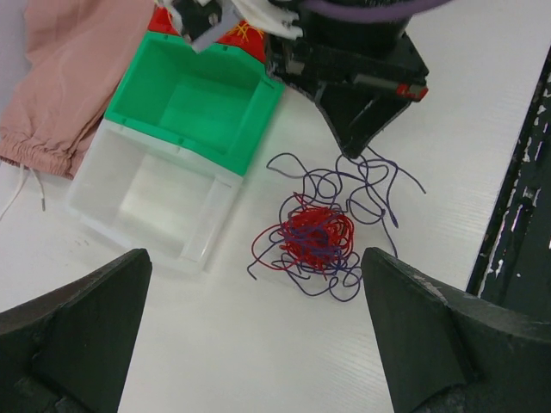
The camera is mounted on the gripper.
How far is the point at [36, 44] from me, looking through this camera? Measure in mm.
roughly 593 millimeters

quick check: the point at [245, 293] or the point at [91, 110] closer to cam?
the point at [245, 293]

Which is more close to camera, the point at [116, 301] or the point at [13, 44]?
the point at [116, 301]

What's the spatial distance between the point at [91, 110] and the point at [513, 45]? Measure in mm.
roughly 505 millimeters

